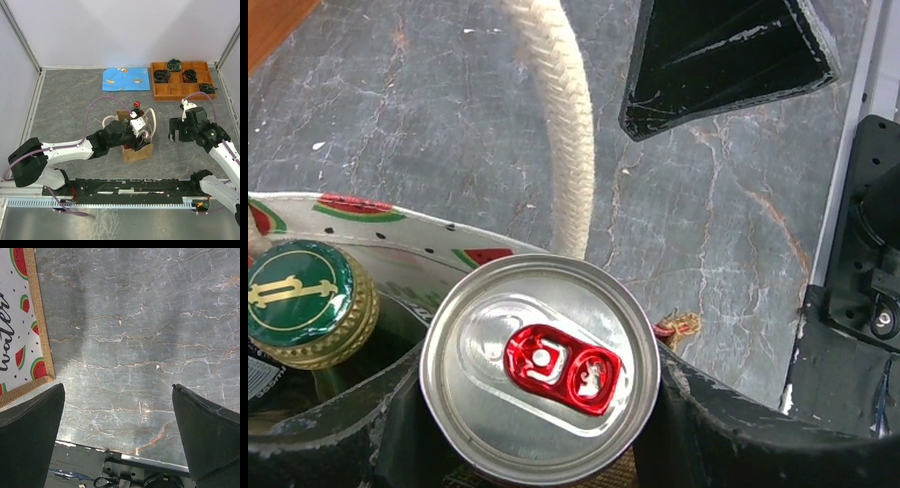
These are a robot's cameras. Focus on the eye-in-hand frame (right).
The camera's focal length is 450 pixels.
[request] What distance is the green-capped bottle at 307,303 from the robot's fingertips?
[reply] 74 millimetres
